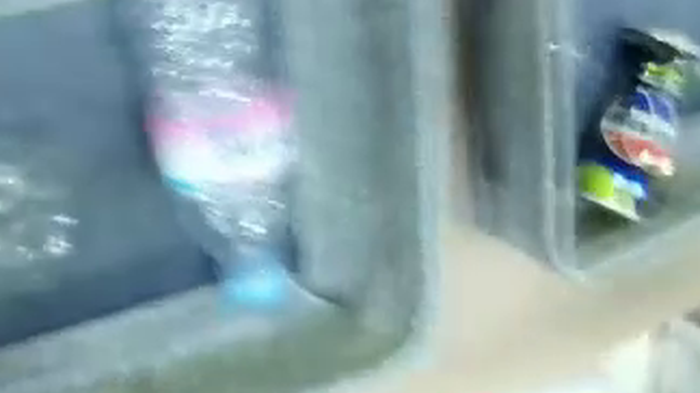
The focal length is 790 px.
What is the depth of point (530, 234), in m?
0.394
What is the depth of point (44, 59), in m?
0.334
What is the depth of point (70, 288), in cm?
37.8
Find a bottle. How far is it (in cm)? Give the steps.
Position in the image: (221, 132)
Endpoints: (150, 134), (290, 119)
Size in pixels = √((290 − 150)² + (134 − 119)²) = 141 px
Real size ≈ 6.3 cm
Depth = focal length × real size ÷ size in pixels = 790 × 6.3 ÷ 141 = 35.3 cm
